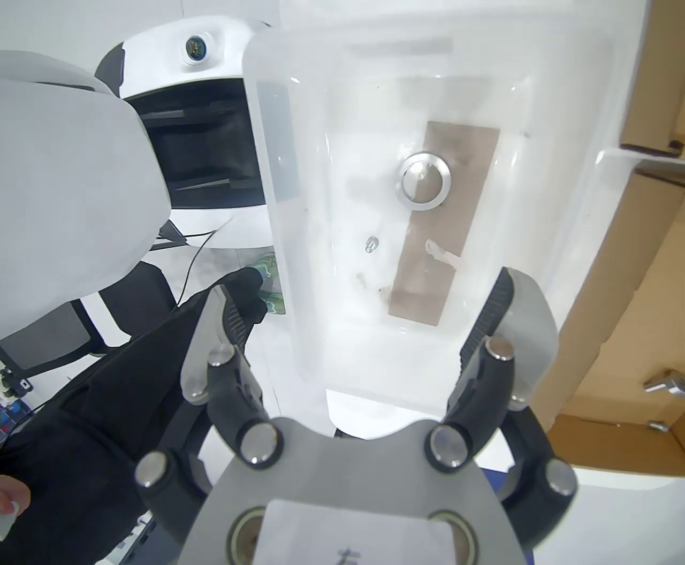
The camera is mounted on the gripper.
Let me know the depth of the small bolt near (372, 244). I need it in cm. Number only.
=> 28.7
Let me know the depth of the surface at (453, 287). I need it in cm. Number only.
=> 28.8
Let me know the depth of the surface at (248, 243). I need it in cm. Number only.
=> 79.3
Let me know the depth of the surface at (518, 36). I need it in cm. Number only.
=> 17.7
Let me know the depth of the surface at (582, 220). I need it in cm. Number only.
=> 22.5
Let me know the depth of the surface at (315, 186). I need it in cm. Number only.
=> 27.1
